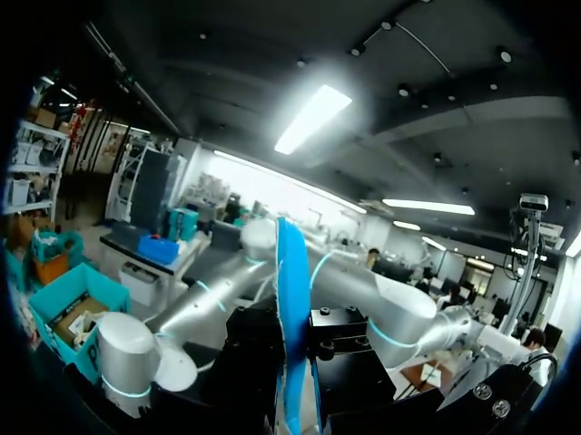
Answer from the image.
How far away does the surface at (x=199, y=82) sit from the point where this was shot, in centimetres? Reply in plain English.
Looking through the camera, the surface at (x=199, y=82) is about 284 cm away.
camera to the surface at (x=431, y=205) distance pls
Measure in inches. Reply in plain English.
The depth of the surface at (x=431, y=205) is 126 in.
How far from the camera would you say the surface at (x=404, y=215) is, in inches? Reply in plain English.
The distance between the lens and the surface at (x=404, y=215) is 240 in.
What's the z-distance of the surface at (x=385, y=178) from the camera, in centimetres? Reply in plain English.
The surface at (x=385, y=178) is at a depth of 510 cm.
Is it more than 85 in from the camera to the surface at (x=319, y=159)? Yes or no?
Yes.
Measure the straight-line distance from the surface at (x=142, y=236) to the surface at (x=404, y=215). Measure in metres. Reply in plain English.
The direct distance between the surface at (x=142, y=236) and the surface at (x=404, y=215) works out to 7.03 m.
